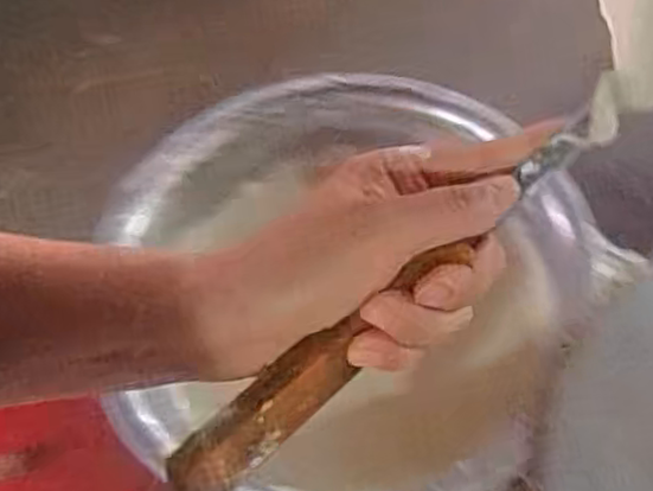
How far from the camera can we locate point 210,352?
336 millimetres

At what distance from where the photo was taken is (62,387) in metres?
0.379

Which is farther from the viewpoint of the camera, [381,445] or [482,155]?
[381,445]

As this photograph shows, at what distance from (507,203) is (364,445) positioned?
55.4cm

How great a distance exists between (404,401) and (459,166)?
1.791 ft

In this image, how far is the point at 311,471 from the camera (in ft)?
2.719

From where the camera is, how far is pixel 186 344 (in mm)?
337

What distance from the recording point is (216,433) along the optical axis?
0.322 meters

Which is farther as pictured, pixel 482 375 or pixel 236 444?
pixel 482 375

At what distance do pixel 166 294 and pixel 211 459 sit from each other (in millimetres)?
66

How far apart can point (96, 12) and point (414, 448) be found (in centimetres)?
172.0

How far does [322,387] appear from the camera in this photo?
32.5 cm

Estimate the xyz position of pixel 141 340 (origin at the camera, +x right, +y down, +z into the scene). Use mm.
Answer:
(-72, 39, 347)

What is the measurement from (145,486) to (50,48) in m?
1.495

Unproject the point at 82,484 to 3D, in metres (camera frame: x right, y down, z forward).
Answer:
(-0.249, 0.252, 0.909)

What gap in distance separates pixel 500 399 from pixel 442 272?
21.24 inches

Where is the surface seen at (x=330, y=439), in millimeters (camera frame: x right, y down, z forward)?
(6, 199, 841)

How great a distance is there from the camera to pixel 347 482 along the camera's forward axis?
0.819 metres

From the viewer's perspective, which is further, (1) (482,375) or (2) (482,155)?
(1) (482,375)

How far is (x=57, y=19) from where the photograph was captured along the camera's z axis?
85.64 inches

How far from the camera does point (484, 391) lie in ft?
2.712
